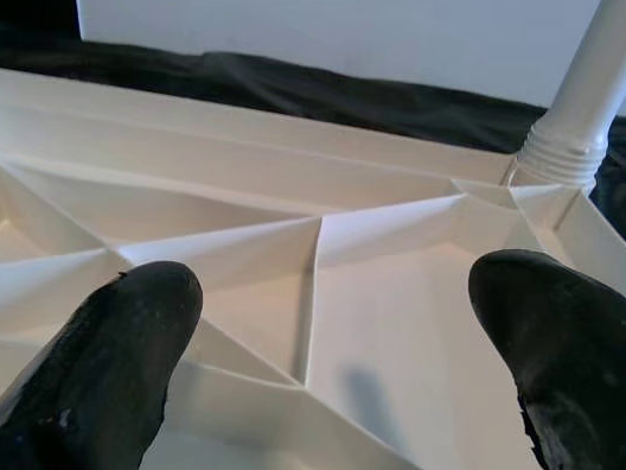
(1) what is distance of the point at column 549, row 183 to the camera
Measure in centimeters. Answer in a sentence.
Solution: The distance from the camera to the point at column 549, row 183 is 28.8 centimeters.
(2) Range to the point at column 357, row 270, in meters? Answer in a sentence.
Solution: The point at column 357, row 270 is at a depth of 0.231 meters.
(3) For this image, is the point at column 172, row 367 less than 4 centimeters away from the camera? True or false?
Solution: false
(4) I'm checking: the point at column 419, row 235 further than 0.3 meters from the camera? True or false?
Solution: false
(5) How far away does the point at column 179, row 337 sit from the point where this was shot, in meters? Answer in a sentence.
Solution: The point at column 179, row 337 lies at roughly 0.091 meters from the camera.
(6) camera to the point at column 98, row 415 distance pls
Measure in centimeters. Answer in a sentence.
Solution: In this image, the depth of the point at column 98, row 415 is roughly 6.0 centimeters.
